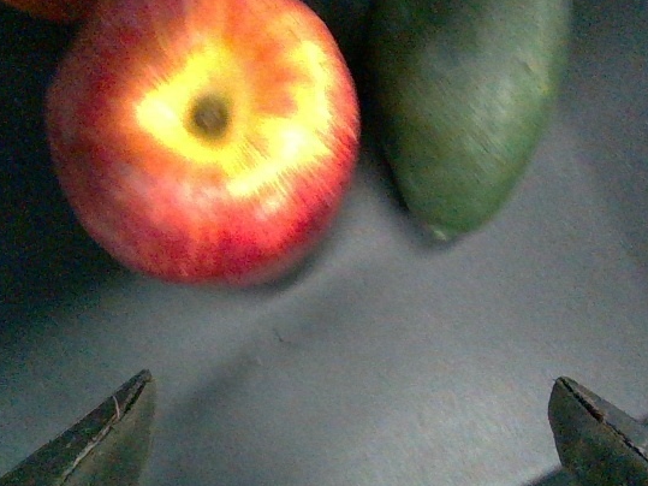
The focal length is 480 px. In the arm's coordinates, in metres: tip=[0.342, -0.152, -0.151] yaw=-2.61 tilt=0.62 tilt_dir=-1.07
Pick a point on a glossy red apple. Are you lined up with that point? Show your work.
Glossy red apple: at (202, 132)
Spot straight below the gripper: (329, 369)
Offset right in the image ≈ -0.032 m
Offset up in the image ≈ 0.054 m
Image right, in the arm's axes = (cos(yaw), sin(yaw)) = (cos(-2.61), sin(-2.61)) = (-0.862, -0.507)
Image up, in the arm's axes = (-sin(yaw), cos(yaw)) = (0.507, -0.862)
Move = offset right × image right + offset up × image up = -0.032 × (-0.862, -0.507) + 0.054 × (0.507, -0.862) = (0.055, -0.030) m
New position = tip + move = (0.342, -0.152) + (0.055, -0.030) = (0.397, -0.182) m
Distance to move = √(0.055² + (-0.030)²) = 0.063 m
Lined up (within 0.02 m)? 0.063 ≥ 0.02, so no
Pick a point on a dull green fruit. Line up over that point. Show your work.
Dull green fruit: at (468, 105)
Spot straight below the gripper: (329, 369)
Offset right in the image ≈ 0.031 m
Offset up in the image ≈ 0.071 m
Image right, in the arm's axes = (cos(yaw), sin(yaw)) = (cos(-2.61), sin(-2.61)) = (-0.862, -0.507)
Image up, in the arm's axes = (-sin(yaw), cos(yaw)) = (0.507, -0.862)
Move = offset right × image right + offset up × image up = 0.031 × (-0.862, -0.507) + 0.071 × (0.507, -0.862) = (0.009, -0.077) m
New position = tip + move = (0.342, -0.152) + (0.009, -0.077) = (0.351, -0.229) m
Distance to move = √(0.009² + (-0.077)²) = 0.078 m
Lined up already (within 0.02 m)? 0.078 ≥ 0.02, so no
